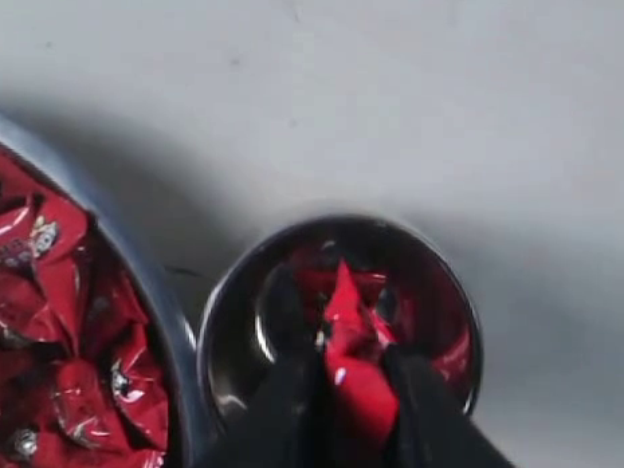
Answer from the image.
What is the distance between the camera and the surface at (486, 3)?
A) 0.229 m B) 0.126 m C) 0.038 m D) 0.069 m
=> A
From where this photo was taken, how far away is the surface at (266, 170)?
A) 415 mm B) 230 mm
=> B
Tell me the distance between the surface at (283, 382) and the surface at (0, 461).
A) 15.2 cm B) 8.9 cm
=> A
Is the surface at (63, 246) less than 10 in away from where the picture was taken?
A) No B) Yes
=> B
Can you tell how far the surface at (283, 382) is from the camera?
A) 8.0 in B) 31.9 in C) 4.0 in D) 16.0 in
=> C
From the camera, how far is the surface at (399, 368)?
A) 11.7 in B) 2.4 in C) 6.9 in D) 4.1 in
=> D
